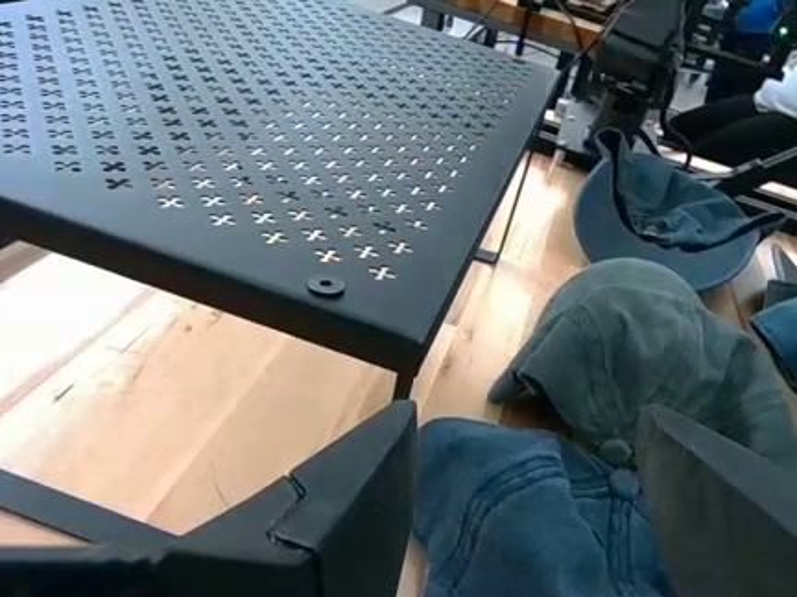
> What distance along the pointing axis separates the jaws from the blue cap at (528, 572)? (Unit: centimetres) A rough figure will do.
9 centimetres
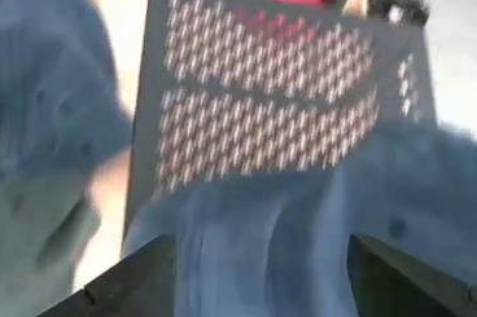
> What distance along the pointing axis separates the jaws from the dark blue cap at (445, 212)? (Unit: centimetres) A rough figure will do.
10 centimetres
